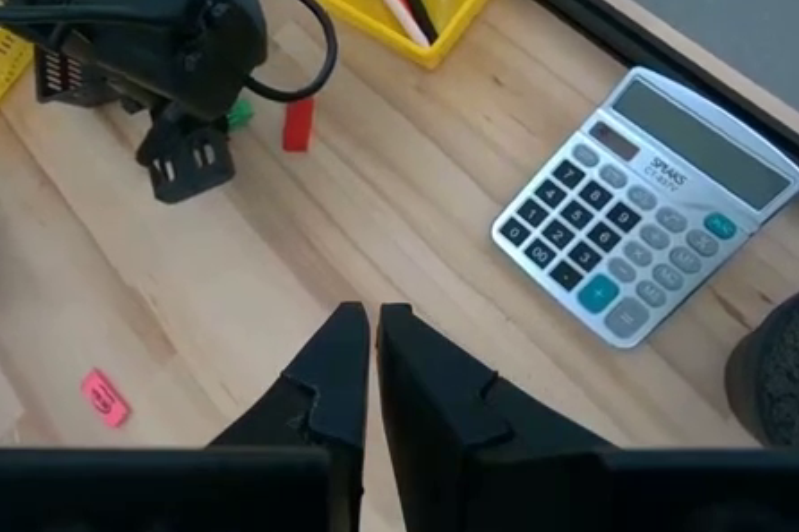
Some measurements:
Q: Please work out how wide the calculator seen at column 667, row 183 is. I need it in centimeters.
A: 14.8
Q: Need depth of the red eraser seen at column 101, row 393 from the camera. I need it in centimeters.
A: 46.8
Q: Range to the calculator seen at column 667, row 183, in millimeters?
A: 359
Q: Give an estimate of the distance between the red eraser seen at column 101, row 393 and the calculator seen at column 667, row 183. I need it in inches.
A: 17.3
